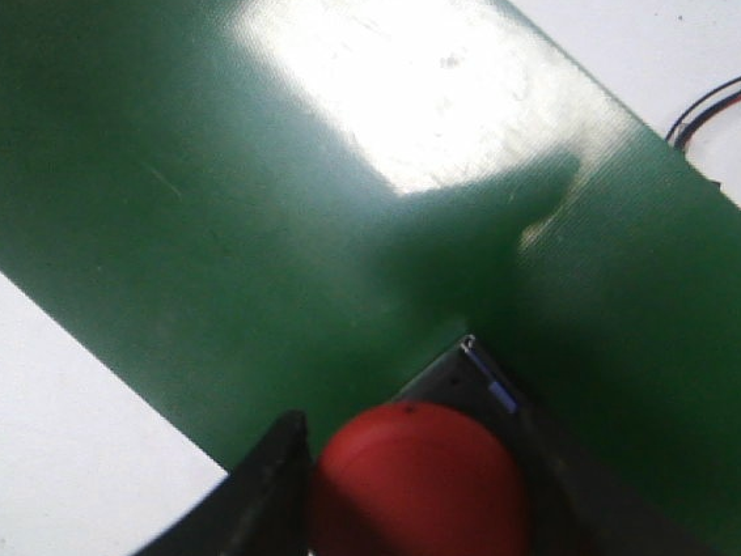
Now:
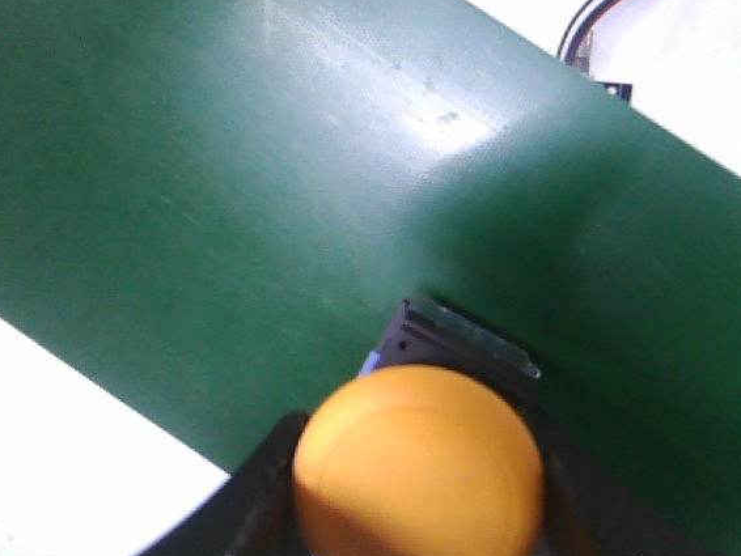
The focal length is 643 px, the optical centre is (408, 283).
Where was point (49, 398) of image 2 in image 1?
[69, 396]
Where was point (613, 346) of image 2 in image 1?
[702, 452]
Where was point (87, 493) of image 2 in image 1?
[93, 500]
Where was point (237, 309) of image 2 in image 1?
[327, 356]
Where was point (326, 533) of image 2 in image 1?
moved
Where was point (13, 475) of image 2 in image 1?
[16, 470]
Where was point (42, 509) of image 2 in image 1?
[42, 510]
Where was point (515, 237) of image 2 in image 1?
[624, 331]
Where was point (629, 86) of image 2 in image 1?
[719, 184]
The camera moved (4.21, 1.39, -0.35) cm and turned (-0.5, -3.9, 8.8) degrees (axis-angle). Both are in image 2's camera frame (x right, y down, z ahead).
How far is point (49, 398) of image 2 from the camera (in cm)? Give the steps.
Same point in image 1: (69, 396)
Lens distortion: small
Corrected for the turn = (69, 396) rotated by (0.5, 3.9, -8.8) degrees = (143, 432)
Disparity in x = 143 − 49 = 94 px
Pixels from centre = 143 − 408 = -265 px
Depth = (focal length × move right − pixels from centre × move ahead) ÷ disparity = (643 × 4.21 − (-265) × (-0.35)) ÷ 94 = (2707.03 − 92.75) ÷ 94 = 2614.28 ÷ 94 = 27.8 cm
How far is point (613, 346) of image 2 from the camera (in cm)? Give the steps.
Same point in image 1: (702, 452)
Lens distortion: small
Corrected for the turn = (702, 452) rotated by (0.5, 3.9, -8.8) degrees = (779, 400)
Disparity in x = 779 − 613 = 166 px
Pixels from centre = 779 − 408 = 371 px
Depth = (focal length × move right − pixels from centre × move ahead) ÷ disparity = (643 × 4.21 − 371 × (-0.35)) ÷ 166 = (2707.03 − (-129.85)) ÷ 166 = 2836.88 ÷ 166 = 17.1 cm
